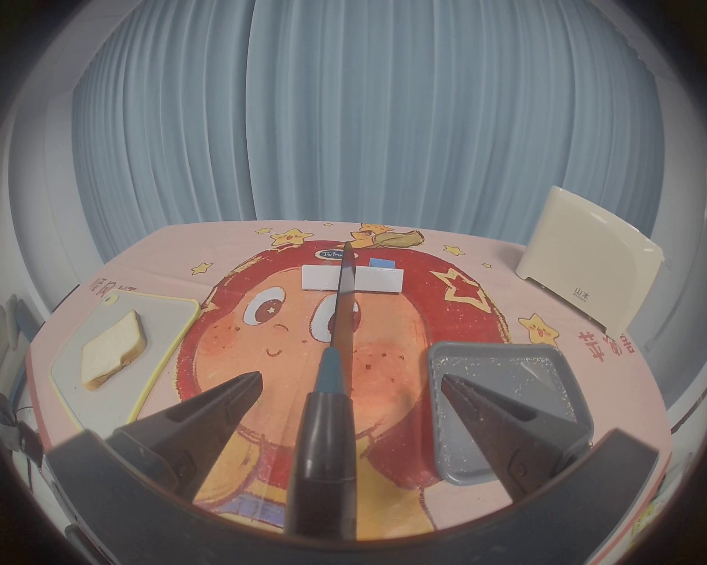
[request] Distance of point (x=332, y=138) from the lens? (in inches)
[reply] 27.4 inches.
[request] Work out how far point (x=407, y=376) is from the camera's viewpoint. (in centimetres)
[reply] 13.6 centimetres.
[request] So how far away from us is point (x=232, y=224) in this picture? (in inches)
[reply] 16.5 inches.
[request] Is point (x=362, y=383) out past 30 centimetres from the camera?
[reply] No.
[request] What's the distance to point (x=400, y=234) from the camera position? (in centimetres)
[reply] 37.2 centimetres.
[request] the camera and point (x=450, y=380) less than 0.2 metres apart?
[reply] Yes.
